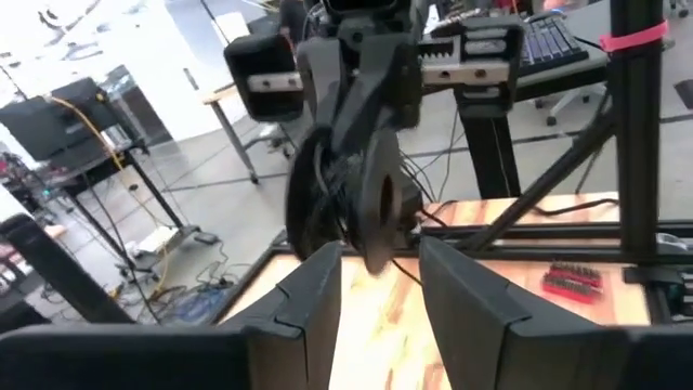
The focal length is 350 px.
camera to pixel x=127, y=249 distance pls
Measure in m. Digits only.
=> 3.00
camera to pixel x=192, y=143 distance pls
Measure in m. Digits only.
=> 5.94
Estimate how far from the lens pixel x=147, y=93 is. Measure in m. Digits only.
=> 5.59
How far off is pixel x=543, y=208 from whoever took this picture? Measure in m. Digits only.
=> 0.65
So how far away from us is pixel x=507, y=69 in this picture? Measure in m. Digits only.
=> 0.20
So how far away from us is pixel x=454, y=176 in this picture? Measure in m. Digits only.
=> 2.36
